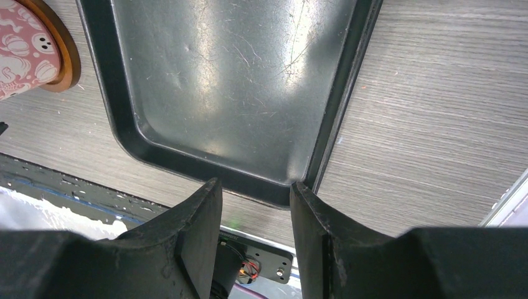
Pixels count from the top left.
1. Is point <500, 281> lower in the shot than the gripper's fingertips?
Yes.
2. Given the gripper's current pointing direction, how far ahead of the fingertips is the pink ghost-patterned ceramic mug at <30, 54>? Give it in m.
0.156 m ahead.
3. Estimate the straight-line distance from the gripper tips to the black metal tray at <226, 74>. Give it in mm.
137 mm in a straight line.
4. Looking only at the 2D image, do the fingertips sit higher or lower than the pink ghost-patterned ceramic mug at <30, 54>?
The fingertips are lower in the 2D image.
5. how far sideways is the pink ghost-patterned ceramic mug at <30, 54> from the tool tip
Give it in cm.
21.9 cm to the left.
